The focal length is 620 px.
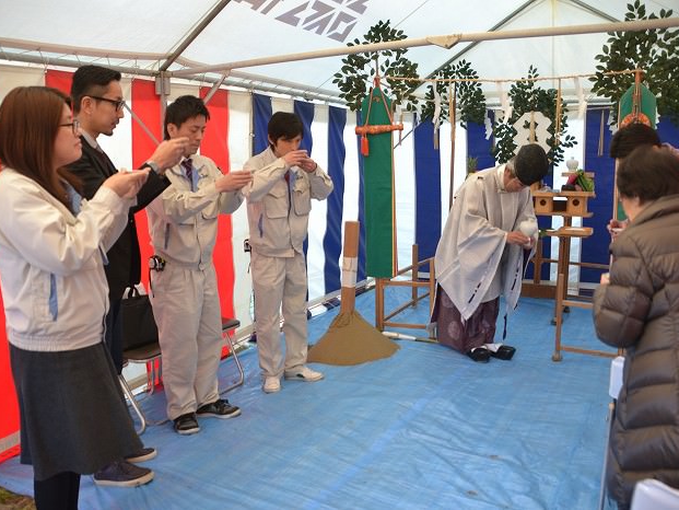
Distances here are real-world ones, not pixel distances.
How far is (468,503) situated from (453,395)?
1.18 meters

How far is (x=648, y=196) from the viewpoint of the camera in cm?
161

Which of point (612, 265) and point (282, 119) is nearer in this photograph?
point (612, 265)

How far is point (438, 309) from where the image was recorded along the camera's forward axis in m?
4.56

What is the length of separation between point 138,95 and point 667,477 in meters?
3.19

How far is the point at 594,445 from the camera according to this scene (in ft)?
9.62

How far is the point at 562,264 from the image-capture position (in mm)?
4925

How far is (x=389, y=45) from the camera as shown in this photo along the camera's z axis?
350 cm

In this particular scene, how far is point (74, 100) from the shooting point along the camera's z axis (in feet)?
7.55

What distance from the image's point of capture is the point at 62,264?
152cm

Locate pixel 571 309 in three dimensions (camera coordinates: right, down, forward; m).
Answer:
(2.10, 0.49, 5.60)

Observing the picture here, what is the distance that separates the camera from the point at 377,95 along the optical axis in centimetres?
430

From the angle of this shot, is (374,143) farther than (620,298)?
Yes

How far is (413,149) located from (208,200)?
4023mm

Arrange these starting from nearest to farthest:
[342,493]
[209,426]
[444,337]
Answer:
[342,493] → [209,426] → [444,337]

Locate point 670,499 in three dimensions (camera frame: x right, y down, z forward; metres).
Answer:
(0.63, 0.46, 1.17)

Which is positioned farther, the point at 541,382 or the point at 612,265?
the point at 541,382

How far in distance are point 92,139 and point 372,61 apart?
3175mm

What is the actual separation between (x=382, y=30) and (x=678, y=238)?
3272 mm

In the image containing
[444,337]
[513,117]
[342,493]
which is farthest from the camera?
[513,117]

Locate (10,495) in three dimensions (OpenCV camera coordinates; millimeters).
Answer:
(-1382, 1008, 2575)

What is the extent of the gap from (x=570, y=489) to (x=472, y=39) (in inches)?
90.3

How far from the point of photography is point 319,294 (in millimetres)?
5679
